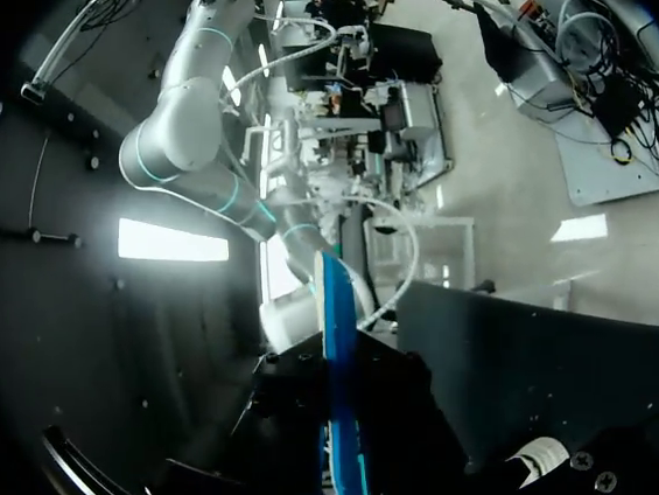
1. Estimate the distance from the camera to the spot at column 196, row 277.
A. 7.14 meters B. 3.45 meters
B
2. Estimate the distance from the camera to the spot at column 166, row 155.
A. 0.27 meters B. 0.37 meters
A
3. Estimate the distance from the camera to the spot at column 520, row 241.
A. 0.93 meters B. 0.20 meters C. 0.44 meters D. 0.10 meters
A
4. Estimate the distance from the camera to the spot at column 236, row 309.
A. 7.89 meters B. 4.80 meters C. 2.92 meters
B
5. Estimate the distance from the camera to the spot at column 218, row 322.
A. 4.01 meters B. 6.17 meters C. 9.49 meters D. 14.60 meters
A
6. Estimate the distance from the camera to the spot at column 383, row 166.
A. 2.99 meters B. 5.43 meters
A
